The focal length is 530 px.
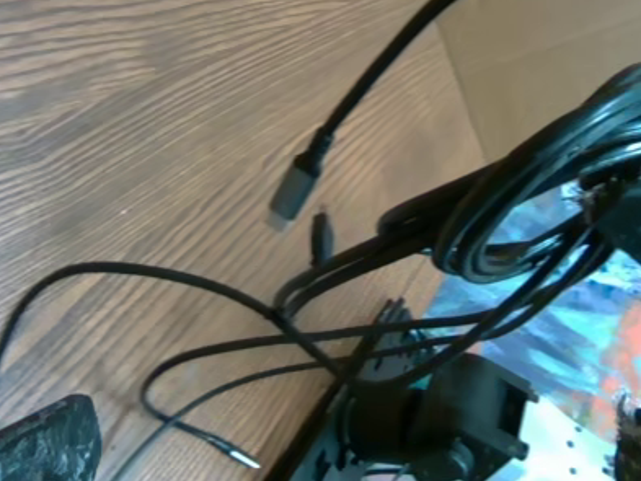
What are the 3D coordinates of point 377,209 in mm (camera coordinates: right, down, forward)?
(65, -35, 591)

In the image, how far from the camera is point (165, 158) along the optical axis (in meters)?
0.389

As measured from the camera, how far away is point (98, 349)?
332 millimetres

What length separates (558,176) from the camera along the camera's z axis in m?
0.132

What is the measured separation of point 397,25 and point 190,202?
0.437 m

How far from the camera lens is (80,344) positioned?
1.062 feet

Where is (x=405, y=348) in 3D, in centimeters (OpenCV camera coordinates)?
(8.3, 10.4, 50.9)

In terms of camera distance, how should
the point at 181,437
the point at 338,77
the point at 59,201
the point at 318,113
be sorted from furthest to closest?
1. the point at 338,77
2. the point at 318,113
3. the point at 181,437
4. the point at 59,201

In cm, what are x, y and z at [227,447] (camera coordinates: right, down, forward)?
(-6.6, 14.9, 38.8)

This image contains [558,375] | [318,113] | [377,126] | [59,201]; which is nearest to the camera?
[59,201]

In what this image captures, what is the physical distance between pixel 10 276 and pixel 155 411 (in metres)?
0.121

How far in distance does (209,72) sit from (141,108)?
0.077 metres

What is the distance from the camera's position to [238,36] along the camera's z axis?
0.465 metres

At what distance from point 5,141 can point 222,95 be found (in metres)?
0.173

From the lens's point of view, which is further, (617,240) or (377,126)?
(377,126)

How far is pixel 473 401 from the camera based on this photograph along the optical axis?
1.187 ft

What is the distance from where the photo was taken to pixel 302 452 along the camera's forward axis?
1.356 feet

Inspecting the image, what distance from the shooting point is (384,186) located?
1.992 feet

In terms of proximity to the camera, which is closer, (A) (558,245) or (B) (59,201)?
(A) (558,245)

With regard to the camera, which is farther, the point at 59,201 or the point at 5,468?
the point at 59,201

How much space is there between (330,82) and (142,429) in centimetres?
37.8

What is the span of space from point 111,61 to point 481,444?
357mm

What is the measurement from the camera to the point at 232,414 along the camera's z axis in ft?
1.308
